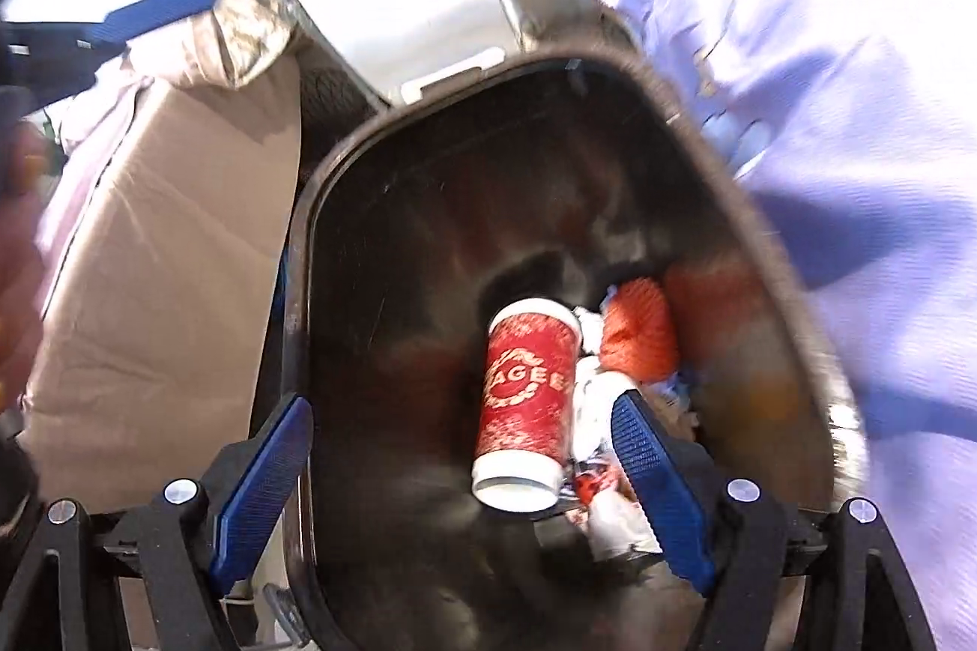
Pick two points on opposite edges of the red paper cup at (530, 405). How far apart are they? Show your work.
Real size ~ 6.8 cm
Edges: (483, 400), (572, 410)
Size in pixels = sqrt((572 - 483)**2 + (410 - 400)**2) = 90 px
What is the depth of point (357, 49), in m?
0.863
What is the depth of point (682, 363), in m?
0.341
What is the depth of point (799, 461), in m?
0.120
